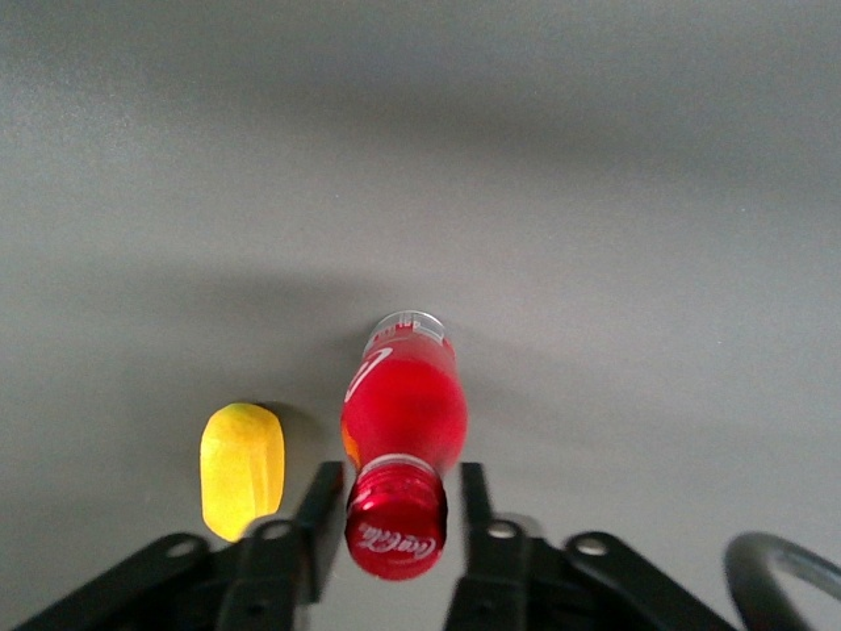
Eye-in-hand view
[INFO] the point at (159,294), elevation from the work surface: 0.0 centimeters
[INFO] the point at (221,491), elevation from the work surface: 4.3 centimeters
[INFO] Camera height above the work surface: 29.4 centimeters
